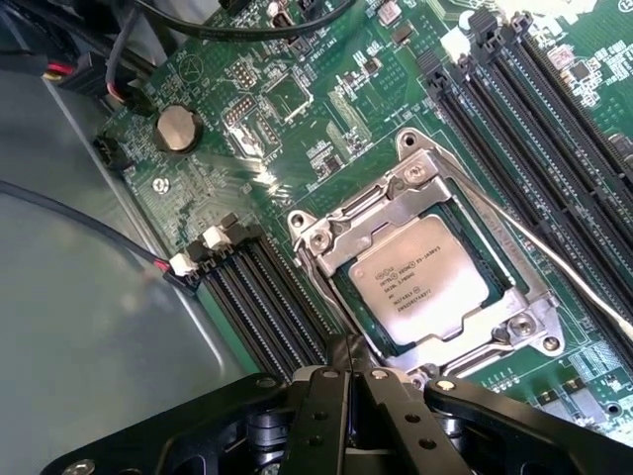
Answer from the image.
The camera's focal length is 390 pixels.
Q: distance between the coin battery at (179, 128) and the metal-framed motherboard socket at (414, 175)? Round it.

0.11m

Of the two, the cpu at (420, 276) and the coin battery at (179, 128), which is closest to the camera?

the cpu

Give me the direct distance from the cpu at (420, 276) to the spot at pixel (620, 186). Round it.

0.07m

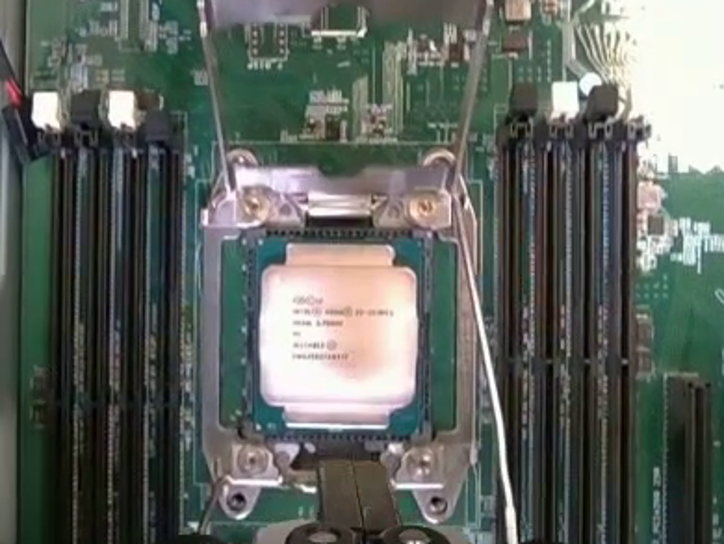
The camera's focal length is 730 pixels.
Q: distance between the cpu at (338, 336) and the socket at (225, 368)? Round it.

0.03m

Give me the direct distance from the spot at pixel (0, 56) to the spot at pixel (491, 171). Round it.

0.14m

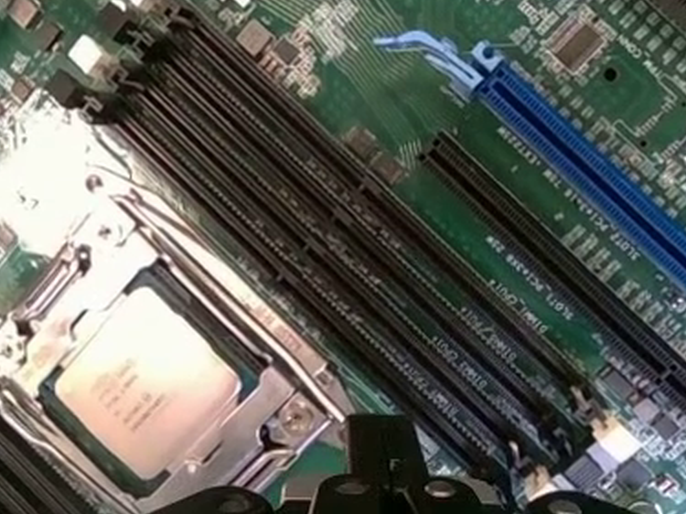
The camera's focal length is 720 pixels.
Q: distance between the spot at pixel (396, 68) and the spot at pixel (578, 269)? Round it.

0.06m

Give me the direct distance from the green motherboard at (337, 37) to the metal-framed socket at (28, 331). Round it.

0.12m

